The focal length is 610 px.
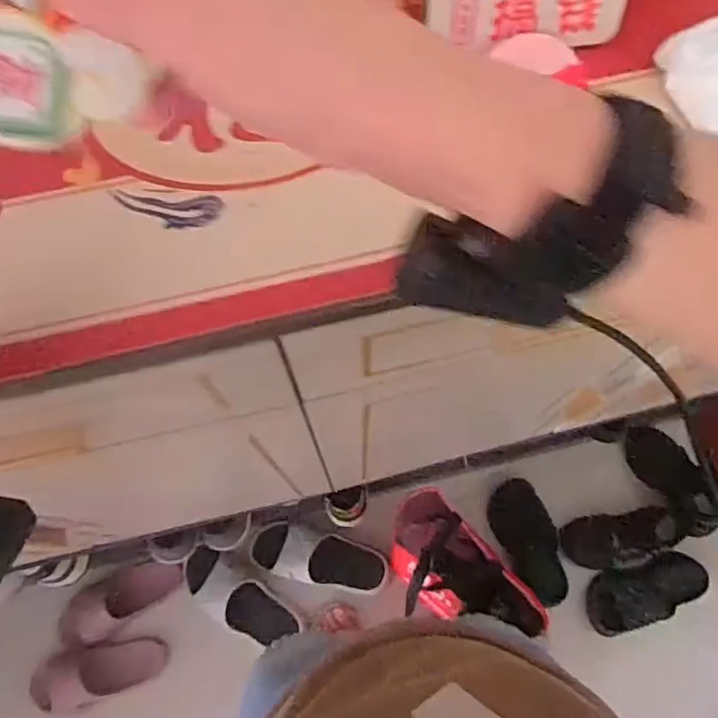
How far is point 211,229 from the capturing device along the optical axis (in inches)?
13.49

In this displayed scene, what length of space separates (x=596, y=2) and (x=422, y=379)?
2.490 ft

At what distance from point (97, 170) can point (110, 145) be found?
0.017m

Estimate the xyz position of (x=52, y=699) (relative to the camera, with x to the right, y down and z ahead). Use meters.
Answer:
(-0.585, 0.652, 1.194)

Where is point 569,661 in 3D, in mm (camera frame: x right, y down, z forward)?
(406, 584, 1185)

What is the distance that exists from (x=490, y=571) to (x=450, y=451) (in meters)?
0.214

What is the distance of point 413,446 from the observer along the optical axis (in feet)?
3.583

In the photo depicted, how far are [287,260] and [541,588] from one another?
3.594 ft

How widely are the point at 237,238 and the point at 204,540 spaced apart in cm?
95.8

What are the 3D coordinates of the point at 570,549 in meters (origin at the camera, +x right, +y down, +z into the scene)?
(0.421, 0.379, 1.218)

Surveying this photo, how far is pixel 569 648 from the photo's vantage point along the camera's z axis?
1191 mm

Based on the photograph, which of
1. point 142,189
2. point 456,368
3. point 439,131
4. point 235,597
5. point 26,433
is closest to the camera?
point 439,131

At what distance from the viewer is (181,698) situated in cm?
119.8

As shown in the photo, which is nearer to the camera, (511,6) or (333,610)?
(511,6)

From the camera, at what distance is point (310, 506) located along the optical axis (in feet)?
4.072

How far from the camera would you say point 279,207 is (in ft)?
1.144

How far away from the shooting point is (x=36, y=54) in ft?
0.628

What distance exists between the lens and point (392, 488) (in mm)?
1165

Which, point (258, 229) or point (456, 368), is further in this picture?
point (456, 368)

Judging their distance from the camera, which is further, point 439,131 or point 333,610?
point 333,610

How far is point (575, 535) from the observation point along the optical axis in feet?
3.978

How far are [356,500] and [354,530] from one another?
0.156 meters

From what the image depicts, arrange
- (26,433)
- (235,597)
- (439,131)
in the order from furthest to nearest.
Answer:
(235,597) → (26,433) → (439,131)
